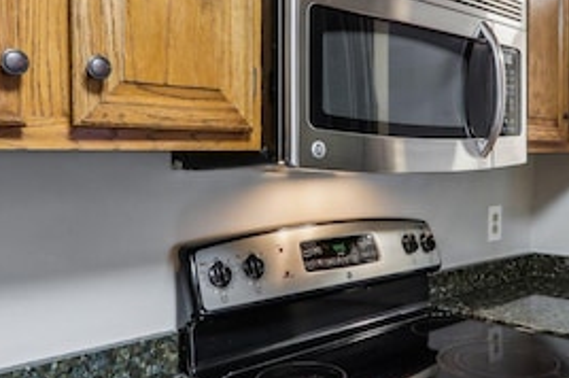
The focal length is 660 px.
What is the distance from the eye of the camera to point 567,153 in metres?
2.15

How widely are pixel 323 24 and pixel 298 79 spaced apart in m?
0.12

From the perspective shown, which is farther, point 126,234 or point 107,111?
point 126,234

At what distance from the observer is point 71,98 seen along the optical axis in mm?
942

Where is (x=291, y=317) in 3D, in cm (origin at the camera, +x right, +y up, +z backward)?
(2, -29, -154)

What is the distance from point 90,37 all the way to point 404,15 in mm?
612

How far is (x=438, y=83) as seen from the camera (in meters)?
1.37

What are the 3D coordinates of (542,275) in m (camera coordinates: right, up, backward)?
(0.95, -0.32, -2.37)

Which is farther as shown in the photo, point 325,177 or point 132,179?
point 325,177

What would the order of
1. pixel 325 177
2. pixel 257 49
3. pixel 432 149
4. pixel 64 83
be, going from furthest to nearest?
pixel 325 177
pixel 432 149
pixel 257 49
pixel 64 83

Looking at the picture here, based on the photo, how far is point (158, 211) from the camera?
1401 mm

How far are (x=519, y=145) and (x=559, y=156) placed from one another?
0.87m

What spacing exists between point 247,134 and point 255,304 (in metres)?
0.47

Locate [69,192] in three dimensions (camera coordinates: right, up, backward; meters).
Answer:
(-0.39, 0.00, -1.29)

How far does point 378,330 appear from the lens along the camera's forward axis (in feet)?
5.64

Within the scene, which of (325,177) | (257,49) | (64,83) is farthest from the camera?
(325,177)

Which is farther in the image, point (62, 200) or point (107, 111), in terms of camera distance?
point (62, 200)

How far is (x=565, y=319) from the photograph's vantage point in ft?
5.85

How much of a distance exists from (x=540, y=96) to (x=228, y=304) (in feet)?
3.48

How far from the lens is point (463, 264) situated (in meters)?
2.13

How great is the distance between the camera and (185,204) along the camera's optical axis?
1444 mm

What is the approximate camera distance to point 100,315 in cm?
133

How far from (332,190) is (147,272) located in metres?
0.55
